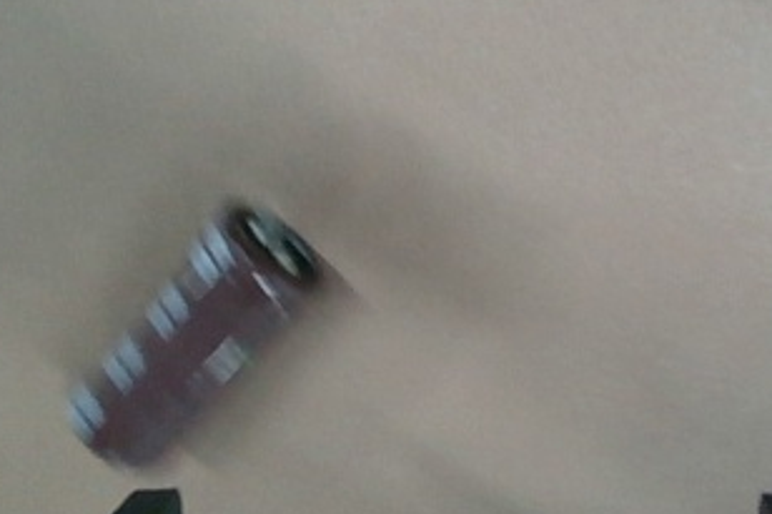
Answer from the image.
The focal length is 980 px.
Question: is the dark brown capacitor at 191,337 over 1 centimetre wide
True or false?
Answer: True

